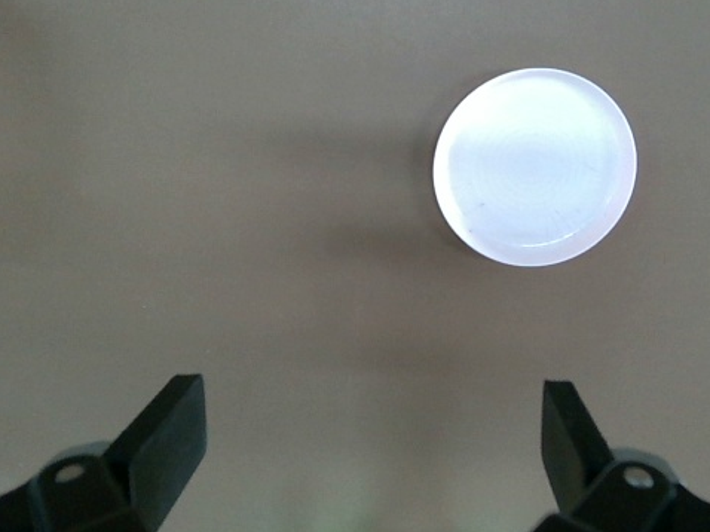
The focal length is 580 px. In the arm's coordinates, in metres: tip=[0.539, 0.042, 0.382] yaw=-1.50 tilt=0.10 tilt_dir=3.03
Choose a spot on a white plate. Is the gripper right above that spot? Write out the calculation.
White plate: at (536, 155)
Spot straight below the gripper: (408, 160)
Error right in the image: about 0.120 m
Error up in the image: about 0.005 m
Image right, in the arm's axes = (cos(yaw), sin(yaw)) = (cos(-1.50), sin(-1.50)) = (0.071, -0.997)
Image up, in the arm's axes = (-sin(yaw), cos(yaw)) = (0.997, 0.071)
Move = error right * image right + error up * image up = 0.120 * (0.071, -0.997) + 0.005 * (0.997, 0.071) = (0.014, -0.119) m
Target = tip + move = (0.539, 0.042) + (0.014, -0.119) = (0.553, -0.077) m
Distance to move = sqrt(0.014^2 + (-0.119)^2) = 0.120 m
Lined up (within 0.02 m)? 0.120 >= 0.02, so no
